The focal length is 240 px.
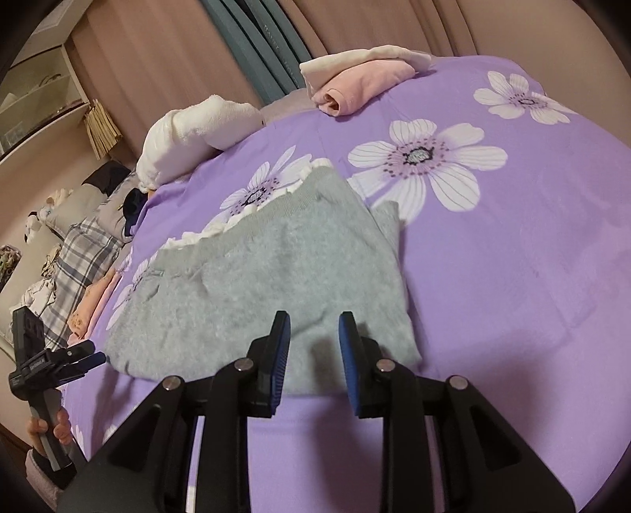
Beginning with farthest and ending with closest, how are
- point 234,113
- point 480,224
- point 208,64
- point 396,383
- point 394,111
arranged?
1. point 208,64
2. point 234,113
3. point 394,111
4. point 480,224
5. point 396,383

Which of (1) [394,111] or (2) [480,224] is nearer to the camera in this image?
(2) [480,224]

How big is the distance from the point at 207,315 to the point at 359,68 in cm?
50.5

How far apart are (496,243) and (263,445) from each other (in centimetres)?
21.6

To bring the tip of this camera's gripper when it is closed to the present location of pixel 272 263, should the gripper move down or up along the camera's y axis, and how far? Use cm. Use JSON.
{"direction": "up", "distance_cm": 3.1}

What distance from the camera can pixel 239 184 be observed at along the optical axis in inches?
19.88

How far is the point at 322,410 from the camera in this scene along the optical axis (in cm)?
12.5

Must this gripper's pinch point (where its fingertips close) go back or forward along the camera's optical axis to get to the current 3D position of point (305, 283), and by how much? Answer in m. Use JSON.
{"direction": "forward", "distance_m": 0.064}

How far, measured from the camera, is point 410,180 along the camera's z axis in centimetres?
24.1

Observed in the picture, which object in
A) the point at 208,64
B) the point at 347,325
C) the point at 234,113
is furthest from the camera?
the point at 208,64

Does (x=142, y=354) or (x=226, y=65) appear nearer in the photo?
(x=142, y=354)

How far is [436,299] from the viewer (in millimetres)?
142

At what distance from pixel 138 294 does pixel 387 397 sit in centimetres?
41.6

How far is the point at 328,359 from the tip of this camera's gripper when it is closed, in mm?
29

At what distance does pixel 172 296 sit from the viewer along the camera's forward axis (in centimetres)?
21.3

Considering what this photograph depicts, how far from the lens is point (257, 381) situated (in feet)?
0.24

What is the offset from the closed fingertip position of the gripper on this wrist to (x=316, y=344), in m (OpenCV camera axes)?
(-0.001, 0.020, 0.021)

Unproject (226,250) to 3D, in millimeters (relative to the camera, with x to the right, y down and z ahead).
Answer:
(-107, -8, 274)

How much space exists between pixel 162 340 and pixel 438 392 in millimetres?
221

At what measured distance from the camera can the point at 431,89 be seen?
35.5cm

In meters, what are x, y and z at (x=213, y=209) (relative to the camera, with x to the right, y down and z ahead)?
(-0.223, -0.103, 0.486)

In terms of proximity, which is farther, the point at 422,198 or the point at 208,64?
the point at 208,64

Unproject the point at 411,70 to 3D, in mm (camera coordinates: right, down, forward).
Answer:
(207, -406, 377)

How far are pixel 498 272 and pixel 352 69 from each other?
47.0 centimetres

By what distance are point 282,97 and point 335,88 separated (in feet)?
3.00

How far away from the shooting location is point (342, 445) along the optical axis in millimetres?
104

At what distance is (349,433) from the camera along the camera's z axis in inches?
4.25
